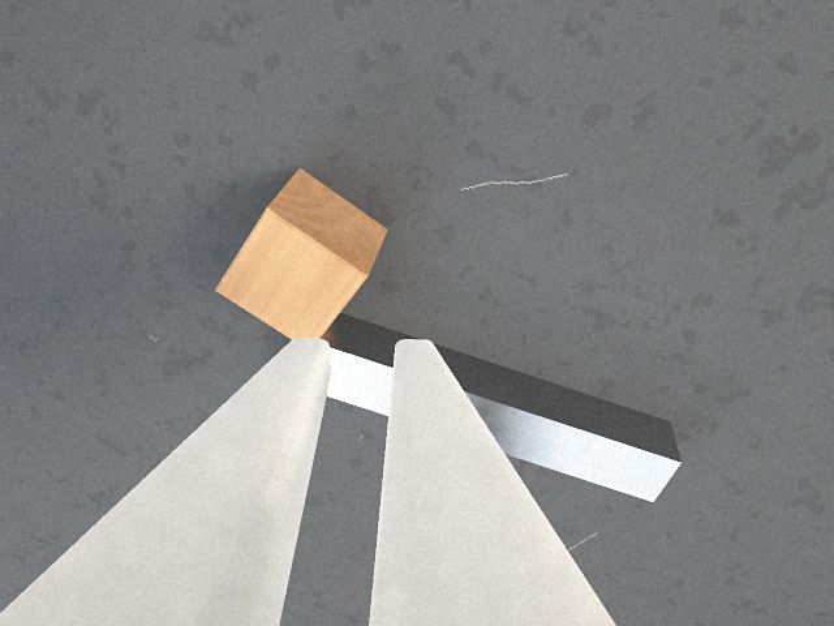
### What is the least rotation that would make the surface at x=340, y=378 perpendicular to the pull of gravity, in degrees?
Approximately 0 deg.

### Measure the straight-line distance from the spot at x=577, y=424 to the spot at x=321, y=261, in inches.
Approximately 3.3 inches.

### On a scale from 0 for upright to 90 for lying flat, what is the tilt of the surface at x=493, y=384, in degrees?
Approximately 0 deg.

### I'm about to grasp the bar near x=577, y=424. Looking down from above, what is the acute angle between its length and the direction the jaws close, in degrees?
Approximately 16 deg.

